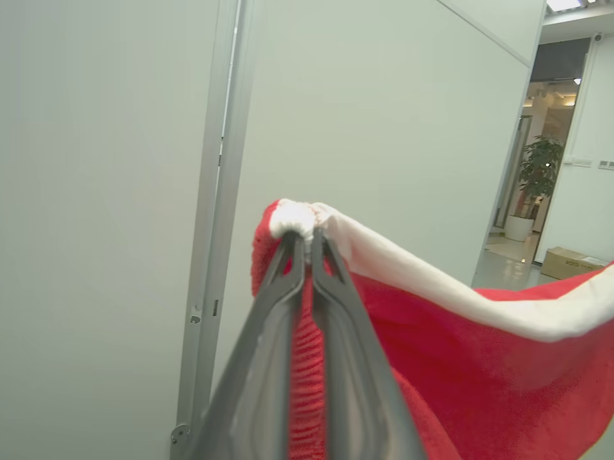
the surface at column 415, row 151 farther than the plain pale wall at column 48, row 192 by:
43.7 centimetres
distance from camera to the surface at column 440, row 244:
104.2 centimetres
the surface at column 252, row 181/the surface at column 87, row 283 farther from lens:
the surface at column 252, row 181
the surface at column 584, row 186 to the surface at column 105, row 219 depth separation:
302.4 centimetres
